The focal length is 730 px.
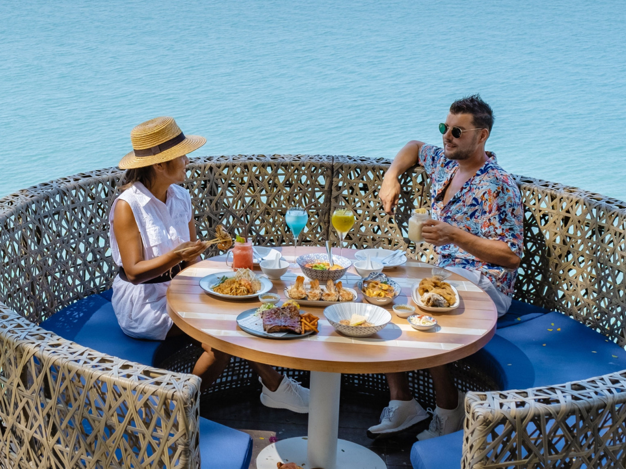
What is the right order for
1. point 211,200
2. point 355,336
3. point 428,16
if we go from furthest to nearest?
1. point 428,16
2. point 211,200
3. point 355,336

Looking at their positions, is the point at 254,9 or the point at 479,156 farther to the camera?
the point at 254,9

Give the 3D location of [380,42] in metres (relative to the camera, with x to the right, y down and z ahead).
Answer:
(1.43, -4.11, 15.57)

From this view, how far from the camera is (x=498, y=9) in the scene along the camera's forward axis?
1826 centimetres

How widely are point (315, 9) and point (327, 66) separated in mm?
4137

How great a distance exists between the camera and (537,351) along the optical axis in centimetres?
299

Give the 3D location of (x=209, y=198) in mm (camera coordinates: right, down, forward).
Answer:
(-533, -188, 3834)

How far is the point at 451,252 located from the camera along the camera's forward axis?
11.0ft

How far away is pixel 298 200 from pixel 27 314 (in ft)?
4.85

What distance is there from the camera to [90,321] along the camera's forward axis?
321 cm

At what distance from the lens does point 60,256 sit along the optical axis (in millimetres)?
3427

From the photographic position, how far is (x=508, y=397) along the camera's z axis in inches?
70.5

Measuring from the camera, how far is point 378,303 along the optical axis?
259 centimetres

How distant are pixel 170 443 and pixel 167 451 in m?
0.03

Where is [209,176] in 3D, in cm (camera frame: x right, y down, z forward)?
(-53, -30, 381)

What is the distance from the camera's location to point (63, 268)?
11.3 feet

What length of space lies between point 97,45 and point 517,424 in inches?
592

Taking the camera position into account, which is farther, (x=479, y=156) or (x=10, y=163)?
(x=10, y=163)

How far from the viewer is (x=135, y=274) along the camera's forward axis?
281 centimetres

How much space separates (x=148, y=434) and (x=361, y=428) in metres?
1.60

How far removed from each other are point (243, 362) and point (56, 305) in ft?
2.96

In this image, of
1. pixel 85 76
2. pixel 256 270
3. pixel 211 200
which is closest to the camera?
pixel 256 270

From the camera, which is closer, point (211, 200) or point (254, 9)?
point (211, 200)
